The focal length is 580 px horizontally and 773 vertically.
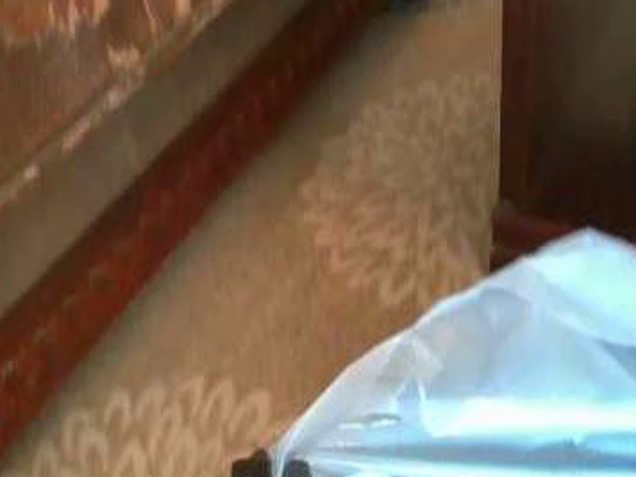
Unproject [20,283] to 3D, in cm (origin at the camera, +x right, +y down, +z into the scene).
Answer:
(-29.5, 3.3, 54.1)

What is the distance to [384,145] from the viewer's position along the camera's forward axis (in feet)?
3.03

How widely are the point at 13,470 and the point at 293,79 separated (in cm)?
55.6

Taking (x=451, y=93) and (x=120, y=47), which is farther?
(x=451, y=93)

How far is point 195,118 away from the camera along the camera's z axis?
727 millimetres

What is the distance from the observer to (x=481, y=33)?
3.627ft

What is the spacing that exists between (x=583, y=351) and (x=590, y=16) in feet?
1.26

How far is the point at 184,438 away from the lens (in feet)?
2.00

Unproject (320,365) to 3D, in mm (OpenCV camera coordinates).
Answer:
(1, 107, 656)

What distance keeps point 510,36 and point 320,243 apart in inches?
12.30

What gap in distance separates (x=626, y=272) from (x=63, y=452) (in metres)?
0.57

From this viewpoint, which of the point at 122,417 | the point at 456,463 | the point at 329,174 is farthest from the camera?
the point at 329,174

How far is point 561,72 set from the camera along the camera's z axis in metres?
0.58

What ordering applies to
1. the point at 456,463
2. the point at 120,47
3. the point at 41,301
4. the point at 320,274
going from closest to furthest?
the point at 456,463
the point at 120,47
the point at 41,301
the point at 320,274

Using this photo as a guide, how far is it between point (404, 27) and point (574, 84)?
0.64 metres

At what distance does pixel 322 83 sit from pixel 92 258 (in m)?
0.59

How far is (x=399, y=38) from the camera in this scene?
1152mm

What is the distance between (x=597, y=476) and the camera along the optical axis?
0.731 ft

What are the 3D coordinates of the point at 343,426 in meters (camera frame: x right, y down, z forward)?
(0.009, 0.053, 0.219)

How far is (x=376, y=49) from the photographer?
3.733 feet

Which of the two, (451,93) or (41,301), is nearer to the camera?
(41,301)

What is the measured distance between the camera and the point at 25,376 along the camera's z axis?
1.772 feet

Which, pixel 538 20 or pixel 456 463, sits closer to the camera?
pixel 456 463
